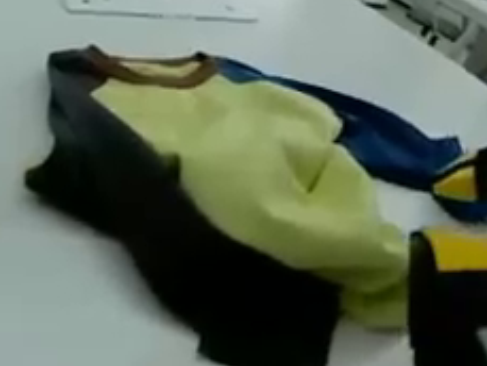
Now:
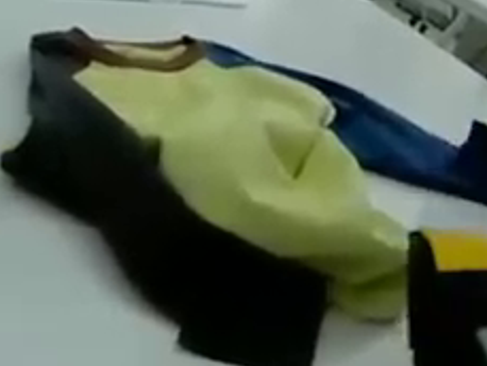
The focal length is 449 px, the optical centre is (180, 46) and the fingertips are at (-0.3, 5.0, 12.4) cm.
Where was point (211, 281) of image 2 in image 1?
[229, 293]
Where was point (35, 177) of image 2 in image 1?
[58, 194]
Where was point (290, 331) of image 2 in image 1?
[304, 340]
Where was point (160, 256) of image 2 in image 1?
[178, 268]
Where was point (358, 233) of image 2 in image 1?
[370, 245]
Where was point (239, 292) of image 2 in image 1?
[255, 303]
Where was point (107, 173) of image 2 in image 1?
[128, 190]
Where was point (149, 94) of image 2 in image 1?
[166, 111]
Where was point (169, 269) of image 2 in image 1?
[187, 280]
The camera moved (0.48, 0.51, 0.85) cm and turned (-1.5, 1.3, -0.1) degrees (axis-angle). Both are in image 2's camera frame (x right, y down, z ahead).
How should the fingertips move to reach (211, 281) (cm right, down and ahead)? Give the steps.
Same point in image 1: (229, 293)
Lens distortion: too large to triangulate
Depth by eye ≈ 21.3 cm
Right of the camera ≈ 1.6 cm
Down from the camera ≈ 12.4 cm
From the fingertips = (right, down, depth) − fingertips = (1.6, 12.4, 21.3) − (-0.3, 5.0, 12.4) = (1.9, 7.4, 8.9) cm
Between the fingers? no
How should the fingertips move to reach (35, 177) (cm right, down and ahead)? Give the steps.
Same point in image 1: (58, 194)
Lens distortion: too large to triangulate
Depth by eye ≈ 25.0 cm
Right of the camera ≈ -8.7 cm
Down from the camera ≈ 7.8 cm
From the fingertips = (right, down, depth) − fingertips = (-8.7, 7.8, 25.0) − (-0.3, 5.0, 12.4) = (-8.4, 2.8, 12.6) cm
Between the fingers? no
